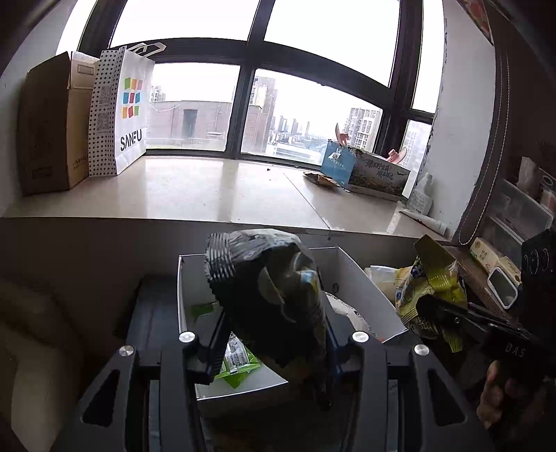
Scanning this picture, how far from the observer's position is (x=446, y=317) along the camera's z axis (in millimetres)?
112

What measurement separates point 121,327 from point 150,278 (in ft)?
0.808

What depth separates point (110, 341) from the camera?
48.5 cm

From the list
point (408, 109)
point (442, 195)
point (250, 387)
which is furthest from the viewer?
point (408, 109)

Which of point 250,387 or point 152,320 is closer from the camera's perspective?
point 250,387

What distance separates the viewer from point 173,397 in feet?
0.147

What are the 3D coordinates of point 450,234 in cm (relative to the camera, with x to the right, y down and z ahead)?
(64.5, -2.3, 58.5)

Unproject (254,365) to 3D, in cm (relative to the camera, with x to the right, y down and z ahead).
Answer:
(-2.7, 17.1, 25.7)

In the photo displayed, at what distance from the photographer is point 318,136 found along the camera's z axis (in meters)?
0.875

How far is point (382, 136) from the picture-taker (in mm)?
886

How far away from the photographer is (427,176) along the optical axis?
64.6 centimetres

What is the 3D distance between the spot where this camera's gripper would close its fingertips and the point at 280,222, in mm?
292

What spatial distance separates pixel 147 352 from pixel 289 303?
62 mm

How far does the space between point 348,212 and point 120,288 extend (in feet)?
1.957

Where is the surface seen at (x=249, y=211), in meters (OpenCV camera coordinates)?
(-0.050, -0.061, 0.430)

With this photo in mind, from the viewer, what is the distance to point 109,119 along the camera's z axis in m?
0.381

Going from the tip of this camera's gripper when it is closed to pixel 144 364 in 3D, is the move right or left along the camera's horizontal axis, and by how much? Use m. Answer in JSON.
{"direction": "left", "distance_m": 0.049}

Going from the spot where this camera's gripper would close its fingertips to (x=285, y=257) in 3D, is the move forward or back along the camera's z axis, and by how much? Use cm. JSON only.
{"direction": "back", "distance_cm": 4.7}

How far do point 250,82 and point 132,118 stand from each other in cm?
46.0

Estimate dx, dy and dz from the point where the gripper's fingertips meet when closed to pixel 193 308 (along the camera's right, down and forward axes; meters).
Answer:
(-0.138, 0.080, 0.204)

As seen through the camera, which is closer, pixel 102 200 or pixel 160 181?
pixel 102 200

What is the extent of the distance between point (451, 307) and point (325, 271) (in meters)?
0.294

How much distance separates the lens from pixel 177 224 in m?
0.348

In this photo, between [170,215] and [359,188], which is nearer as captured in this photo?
[170,215]

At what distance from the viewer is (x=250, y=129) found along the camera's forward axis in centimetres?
80.3

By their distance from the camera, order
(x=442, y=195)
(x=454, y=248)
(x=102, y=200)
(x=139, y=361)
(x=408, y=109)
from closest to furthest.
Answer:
(x=139, y=361), (x=102, y=200), (x=454, y=248), (x=442, y=195), (x=408, y=109)

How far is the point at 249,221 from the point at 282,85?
0.695 meters
